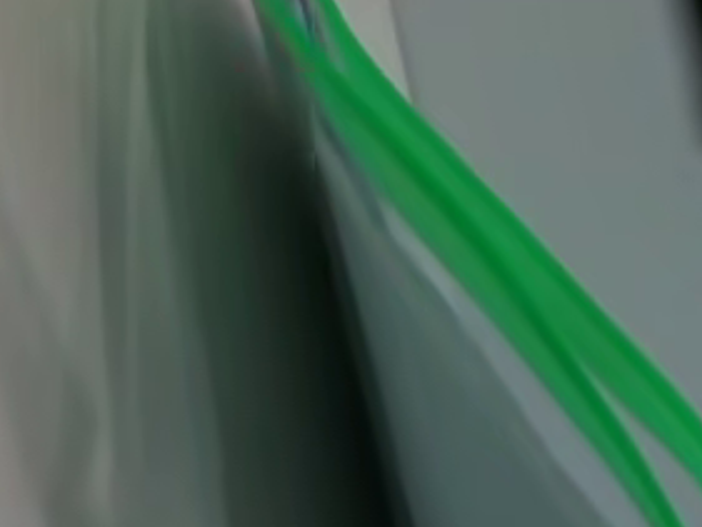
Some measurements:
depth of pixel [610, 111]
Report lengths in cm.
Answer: About 47.4 cm.
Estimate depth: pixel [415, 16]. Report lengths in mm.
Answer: About 506 mm.
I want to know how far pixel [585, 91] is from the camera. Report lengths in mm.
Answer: About 479 mm.
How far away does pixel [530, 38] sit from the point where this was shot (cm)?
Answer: About 49.0 cm.
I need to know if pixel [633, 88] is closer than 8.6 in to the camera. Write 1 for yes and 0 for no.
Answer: 0
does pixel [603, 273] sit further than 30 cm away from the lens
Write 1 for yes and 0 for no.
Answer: 1
